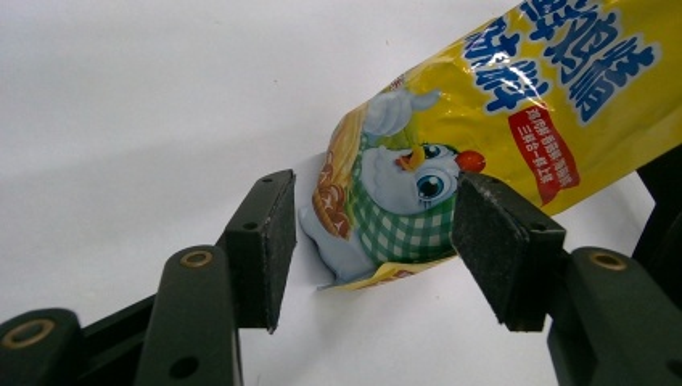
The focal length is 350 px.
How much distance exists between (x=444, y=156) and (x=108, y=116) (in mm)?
148

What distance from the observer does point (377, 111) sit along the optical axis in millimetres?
157

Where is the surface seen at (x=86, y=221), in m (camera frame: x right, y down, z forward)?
(-0.102, 0.011, 0.139)

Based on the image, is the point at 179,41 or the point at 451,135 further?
the point at 179,41

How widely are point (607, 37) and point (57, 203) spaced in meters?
0.201

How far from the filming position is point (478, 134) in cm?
12.5

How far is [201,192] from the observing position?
167 mm

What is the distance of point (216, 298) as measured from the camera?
0.060 metres

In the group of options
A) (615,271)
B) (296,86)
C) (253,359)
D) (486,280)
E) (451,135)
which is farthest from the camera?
(296,86)

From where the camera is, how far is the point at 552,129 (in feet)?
0.360

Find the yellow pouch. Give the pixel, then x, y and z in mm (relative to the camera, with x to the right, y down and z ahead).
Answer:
[497, 103], at (56, -32, 124)

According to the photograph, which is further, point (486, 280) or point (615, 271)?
point (486, 280)

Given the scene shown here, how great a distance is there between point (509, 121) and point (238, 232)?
0.098 metres

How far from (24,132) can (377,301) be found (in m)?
0.180

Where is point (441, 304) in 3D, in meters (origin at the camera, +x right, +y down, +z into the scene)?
(0.064, 0.072, 0.224)

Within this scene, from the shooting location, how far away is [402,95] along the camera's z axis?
0.149 metres

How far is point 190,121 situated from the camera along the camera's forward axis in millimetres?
177

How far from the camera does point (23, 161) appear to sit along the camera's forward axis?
13.5cm
